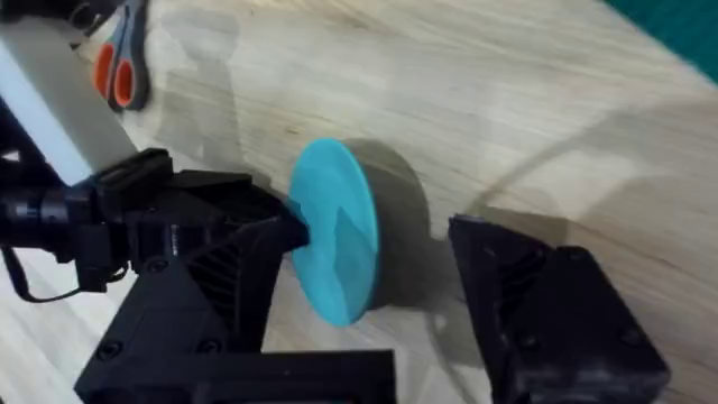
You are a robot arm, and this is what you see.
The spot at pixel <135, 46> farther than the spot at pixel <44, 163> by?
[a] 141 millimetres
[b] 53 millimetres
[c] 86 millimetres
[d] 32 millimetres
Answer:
[a]
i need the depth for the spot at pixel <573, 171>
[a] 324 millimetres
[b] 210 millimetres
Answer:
[b]
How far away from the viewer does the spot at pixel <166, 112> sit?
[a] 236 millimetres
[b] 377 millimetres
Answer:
[b]
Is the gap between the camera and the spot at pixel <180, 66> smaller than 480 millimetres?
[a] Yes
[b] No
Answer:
[a]
